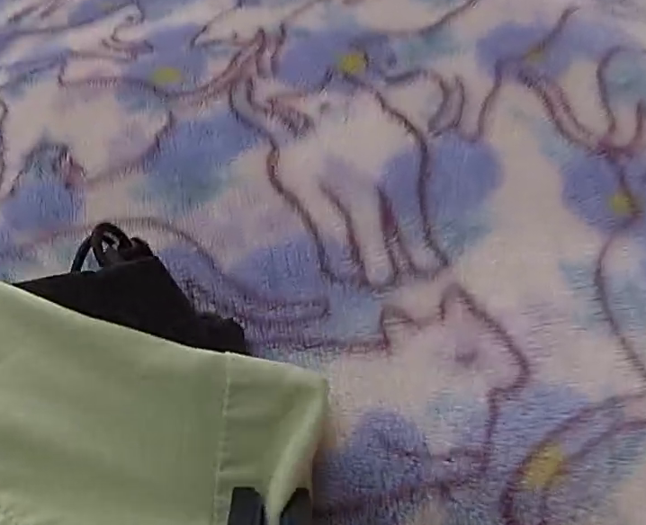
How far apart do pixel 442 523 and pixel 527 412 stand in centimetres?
3.7

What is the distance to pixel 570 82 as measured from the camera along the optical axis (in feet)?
0.64

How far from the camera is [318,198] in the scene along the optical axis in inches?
7.10

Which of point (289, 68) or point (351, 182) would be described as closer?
point (351, 182)

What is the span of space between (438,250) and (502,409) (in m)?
0.05

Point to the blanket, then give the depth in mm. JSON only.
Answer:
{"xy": [585, 246], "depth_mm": 159}

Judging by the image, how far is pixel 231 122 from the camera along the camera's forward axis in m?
0.21

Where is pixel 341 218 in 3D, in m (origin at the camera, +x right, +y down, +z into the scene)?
(0.006, -0.014, 0.175)

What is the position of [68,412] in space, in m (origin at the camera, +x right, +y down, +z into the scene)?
(-0.059, 0.033, 0.115)

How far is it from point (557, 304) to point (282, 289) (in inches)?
3.18

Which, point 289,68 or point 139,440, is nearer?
point 139,440

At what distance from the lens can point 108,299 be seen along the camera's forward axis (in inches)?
5.44

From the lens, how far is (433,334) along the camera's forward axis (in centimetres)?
14.7

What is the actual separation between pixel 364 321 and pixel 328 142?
0.246 ft

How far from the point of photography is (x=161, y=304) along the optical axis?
5.58 inches

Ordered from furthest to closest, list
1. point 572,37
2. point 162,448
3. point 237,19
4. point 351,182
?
point 237,19, point 572,37, point 351,182, point 162,448

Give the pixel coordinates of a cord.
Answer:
[111, 234]

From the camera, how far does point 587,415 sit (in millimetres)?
128

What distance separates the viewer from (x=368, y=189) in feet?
0.59
